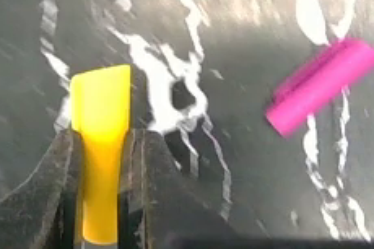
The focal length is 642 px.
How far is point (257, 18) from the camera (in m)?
0.226
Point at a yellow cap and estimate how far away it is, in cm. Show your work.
Pixel: (101, 104)
Edge pixels: (99, 69), (99, 245)
Size in the image = 245 - 69 = 176 px
True size ≈ 4.1 cm
Depth = focal length × true size / size in the image = 642 × 4.1 / 176 = 15.0 cm
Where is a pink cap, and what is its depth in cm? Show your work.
Pixel: (322, 85)
Edge pixels: (269, 121), (369, 42)
Size in the image = √((369 - 269)² + (121 - 42)²) = 127 px
True size ≈ 4.2 cm
Depth = focal length × true size / size in the image = 642 × 4.2 / 127 = 21.2 cm
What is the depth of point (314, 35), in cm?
22.3
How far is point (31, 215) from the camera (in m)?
0.091
